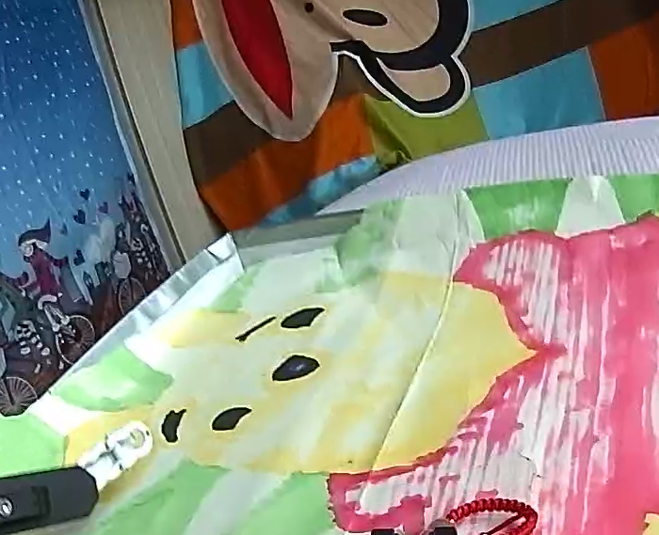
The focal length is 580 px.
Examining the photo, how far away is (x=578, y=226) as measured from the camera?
0.276 meters

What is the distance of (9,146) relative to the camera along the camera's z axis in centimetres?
92.0

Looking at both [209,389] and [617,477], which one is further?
[209,389]

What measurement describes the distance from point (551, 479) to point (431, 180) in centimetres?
30.4

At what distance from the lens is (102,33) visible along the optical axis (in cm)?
121.3

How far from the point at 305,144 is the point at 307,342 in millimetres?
1058

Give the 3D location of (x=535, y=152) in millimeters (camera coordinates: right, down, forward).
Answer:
(152, -92, 416)

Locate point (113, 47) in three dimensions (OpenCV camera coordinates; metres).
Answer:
(-0.515, -0.543, 1.246)

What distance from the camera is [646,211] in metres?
0.260

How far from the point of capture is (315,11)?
1328 millimetres

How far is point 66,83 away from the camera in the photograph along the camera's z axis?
3.472 feet

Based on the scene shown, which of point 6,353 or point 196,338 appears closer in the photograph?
point 196,338

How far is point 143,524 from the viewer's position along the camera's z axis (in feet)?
0.656

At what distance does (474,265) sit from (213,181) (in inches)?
48.40

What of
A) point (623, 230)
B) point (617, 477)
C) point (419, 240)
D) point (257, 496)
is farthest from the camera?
point (419, 240)

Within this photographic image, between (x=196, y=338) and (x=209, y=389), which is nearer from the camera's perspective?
(x=209, y=389)

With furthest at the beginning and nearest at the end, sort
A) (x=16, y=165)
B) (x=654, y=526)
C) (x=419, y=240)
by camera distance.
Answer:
(x=16, y=165)
(x=419, y=240)
(x=654, y=526)

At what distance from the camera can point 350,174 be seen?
126.8cm

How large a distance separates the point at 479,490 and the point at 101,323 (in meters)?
1.005

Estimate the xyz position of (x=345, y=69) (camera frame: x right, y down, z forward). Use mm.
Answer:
(27, -462, 1287)

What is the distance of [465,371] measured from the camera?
0.226 meters

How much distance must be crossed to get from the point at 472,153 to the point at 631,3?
0.998 m

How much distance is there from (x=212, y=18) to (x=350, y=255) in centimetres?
127.6
